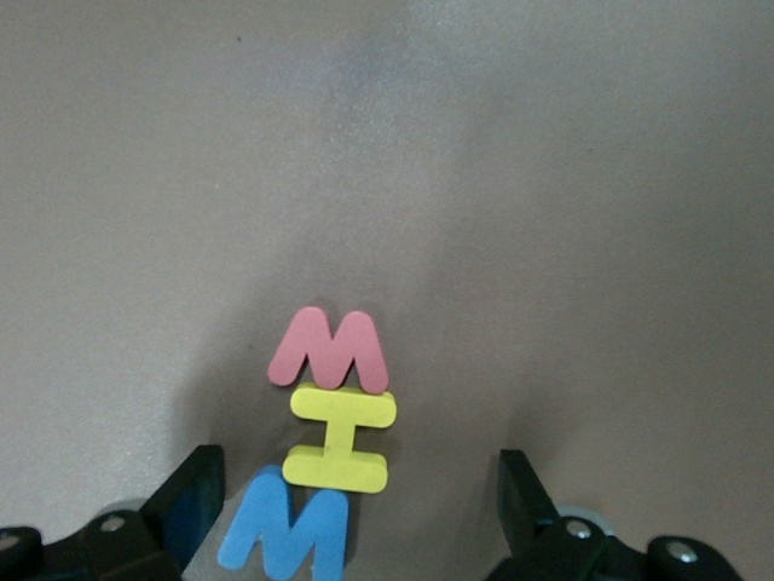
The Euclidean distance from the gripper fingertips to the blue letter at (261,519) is 0.038 m.
